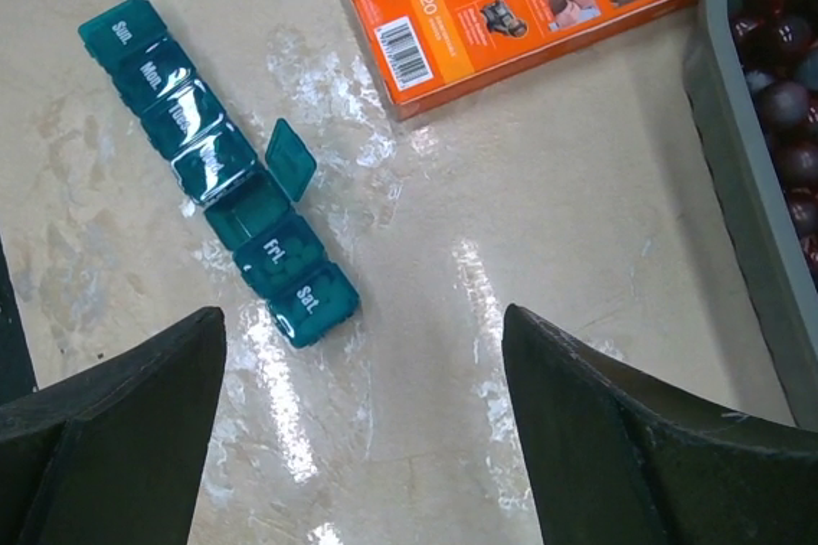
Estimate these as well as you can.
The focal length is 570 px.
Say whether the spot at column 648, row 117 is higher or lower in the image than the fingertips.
Higher
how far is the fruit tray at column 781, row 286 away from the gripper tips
Around 17.9 cm
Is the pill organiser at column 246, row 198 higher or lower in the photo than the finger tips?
Higher
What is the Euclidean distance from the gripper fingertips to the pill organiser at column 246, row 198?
Around 15.4 cm
